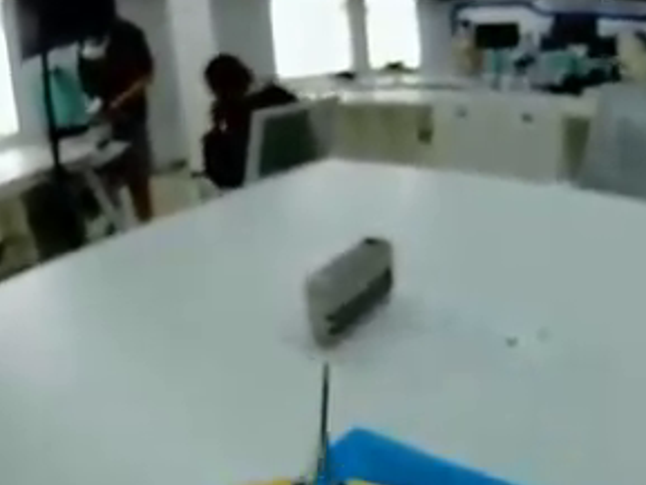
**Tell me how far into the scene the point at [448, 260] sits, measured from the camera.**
The point at [448, 260] sits about 586mm away.

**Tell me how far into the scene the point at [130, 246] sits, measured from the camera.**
The point at [130, 246] sits about 736mm away.

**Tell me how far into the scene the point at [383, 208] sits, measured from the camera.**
The point at [383, 208] sits about 798mm away.

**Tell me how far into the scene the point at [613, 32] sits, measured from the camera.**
The point at [613, 32] sits about 4428mm away.

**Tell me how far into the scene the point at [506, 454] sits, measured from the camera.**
The point at [506, 454] sits about 287mm away.

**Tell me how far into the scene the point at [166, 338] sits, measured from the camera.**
The point at [166, 338] sits about 466mm away.

